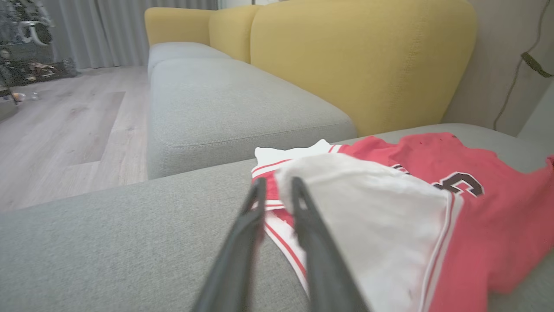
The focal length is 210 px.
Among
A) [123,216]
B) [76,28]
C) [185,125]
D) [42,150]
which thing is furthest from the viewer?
[76,28]

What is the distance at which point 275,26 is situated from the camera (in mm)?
1050

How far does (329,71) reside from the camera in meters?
0.755

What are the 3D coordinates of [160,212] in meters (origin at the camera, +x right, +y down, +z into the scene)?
(-0.123, 0.051, 0.223)

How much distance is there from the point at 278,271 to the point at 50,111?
6.656ft

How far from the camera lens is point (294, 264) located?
174 mm

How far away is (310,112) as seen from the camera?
58.9cm

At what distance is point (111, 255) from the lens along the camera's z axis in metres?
0.178

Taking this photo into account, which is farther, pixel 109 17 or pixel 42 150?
pixel 109 17

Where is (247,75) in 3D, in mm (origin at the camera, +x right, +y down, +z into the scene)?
(-120, -371, 872)

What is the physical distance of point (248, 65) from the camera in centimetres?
120.8

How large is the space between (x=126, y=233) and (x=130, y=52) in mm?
3518

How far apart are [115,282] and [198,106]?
466 mm

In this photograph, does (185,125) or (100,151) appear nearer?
(185,125)

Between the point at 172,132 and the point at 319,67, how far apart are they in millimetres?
597

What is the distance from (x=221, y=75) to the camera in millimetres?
837

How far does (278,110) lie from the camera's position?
1.866ft

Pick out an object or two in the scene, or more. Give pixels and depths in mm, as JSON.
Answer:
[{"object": "yellow backrest", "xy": [359, 65], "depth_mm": 637}, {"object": "floor", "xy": [65, 130], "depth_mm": 1161}]
